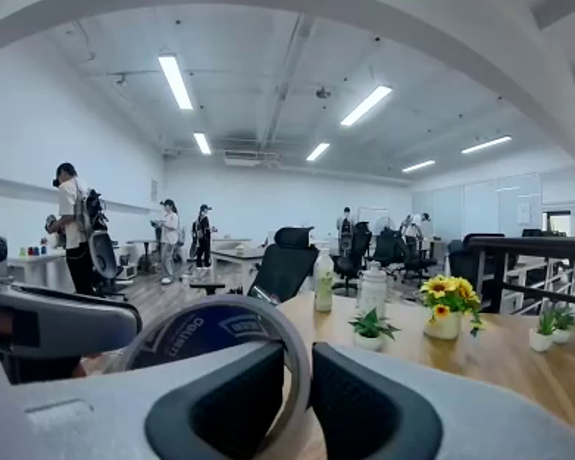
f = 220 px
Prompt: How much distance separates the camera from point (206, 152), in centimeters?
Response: Roughly 506.3 centimeters from the viewpoint.

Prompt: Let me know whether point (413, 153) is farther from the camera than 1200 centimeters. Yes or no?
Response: No.

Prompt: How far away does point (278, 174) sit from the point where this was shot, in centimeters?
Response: Approximately 560.3 centimeters.

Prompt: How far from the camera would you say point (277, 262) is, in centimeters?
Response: Depth: 153.6 centimeters.

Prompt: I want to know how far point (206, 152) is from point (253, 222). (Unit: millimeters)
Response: Close to 2055 millimeters.

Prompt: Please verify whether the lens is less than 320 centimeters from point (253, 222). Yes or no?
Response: No.

